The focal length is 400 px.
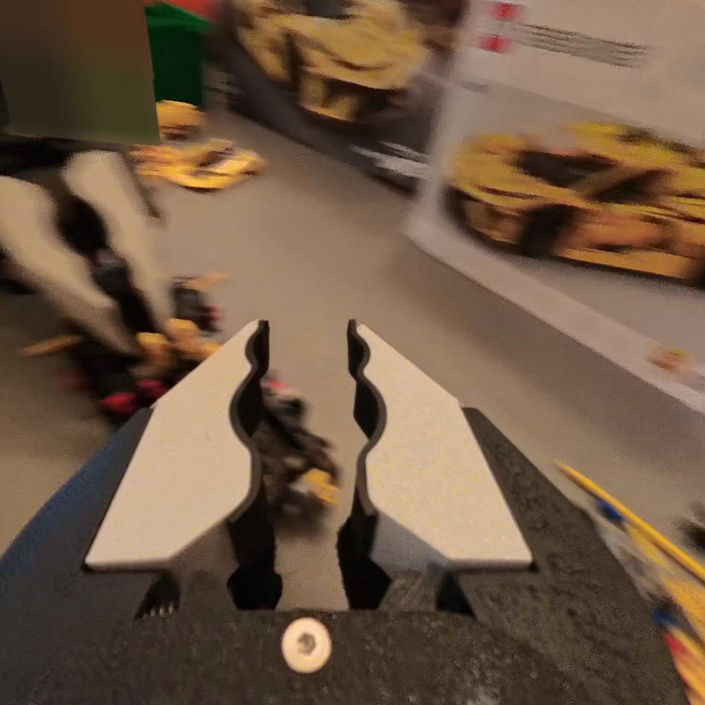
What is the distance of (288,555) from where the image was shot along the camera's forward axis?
18.6 centimetres

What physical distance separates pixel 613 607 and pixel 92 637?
2.84 inches

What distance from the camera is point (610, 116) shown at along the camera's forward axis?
275 millimetres

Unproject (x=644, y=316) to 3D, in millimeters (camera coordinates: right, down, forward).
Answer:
(198, -23, 302)

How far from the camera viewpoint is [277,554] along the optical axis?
0.608 ft

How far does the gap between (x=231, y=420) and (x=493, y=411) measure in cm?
21.7

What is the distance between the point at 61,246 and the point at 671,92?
13.31 inches

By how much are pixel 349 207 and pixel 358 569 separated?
1.204ft

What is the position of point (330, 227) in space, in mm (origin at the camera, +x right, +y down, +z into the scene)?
(-26, -124, 410)

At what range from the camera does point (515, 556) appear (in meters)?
0.065

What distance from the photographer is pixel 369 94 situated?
0.463m

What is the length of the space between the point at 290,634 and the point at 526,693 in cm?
2.8

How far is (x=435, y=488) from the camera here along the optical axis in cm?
7.5

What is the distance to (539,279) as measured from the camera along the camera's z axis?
340mm

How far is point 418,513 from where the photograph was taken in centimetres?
7.0

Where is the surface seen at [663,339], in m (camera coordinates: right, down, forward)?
(0.209, -0.007, 0.299)

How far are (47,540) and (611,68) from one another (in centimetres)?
35.2

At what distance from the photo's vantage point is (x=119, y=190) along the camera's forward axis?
0.651 feet
